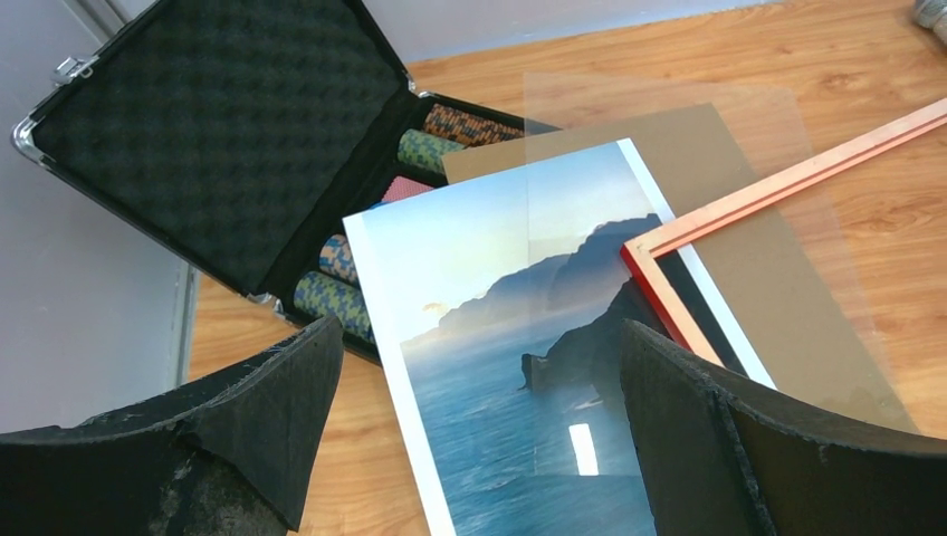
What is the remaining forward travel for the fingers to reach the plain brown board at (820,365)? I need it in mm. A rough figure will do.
around 113mm

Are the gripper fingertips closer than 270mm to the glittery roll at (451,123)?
no

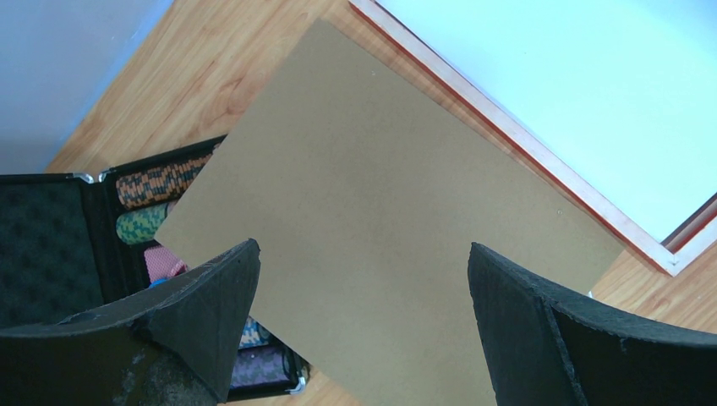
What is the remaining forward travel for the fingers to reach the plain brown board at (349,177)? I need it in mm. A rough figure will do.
around 191mm

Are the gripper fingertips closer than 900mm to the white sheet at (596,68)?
yes

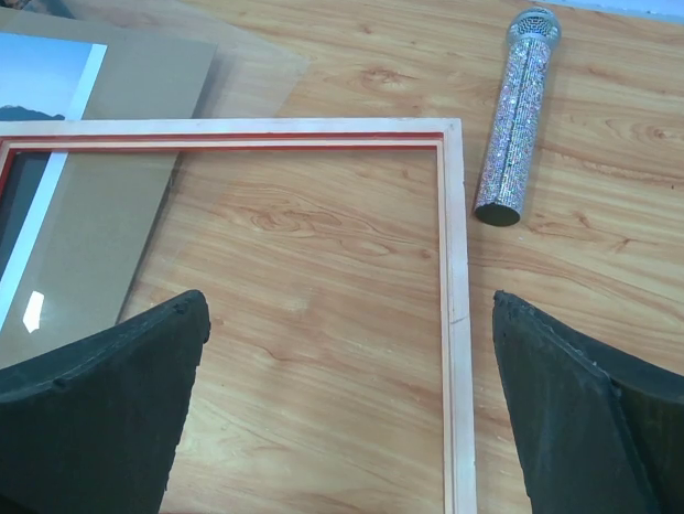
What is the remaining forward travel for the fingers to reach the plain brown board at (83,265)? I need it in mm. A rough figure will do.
around 168mm

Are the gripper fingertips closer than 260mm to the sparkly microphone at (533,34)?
no

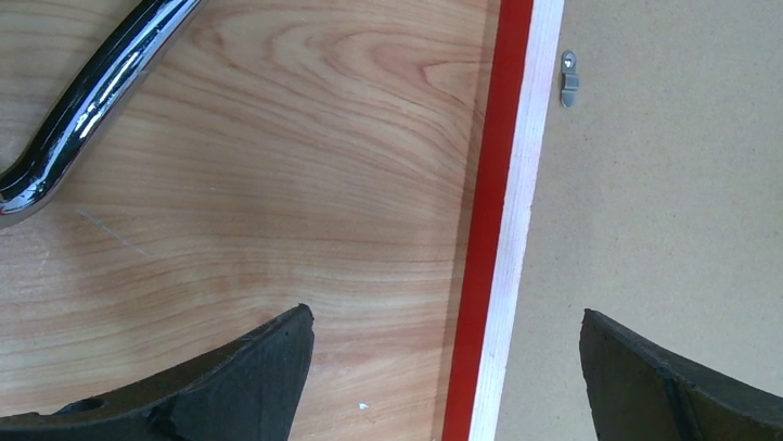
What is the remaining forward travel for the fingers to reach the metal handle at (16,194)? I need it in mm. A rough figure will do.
around 7mm

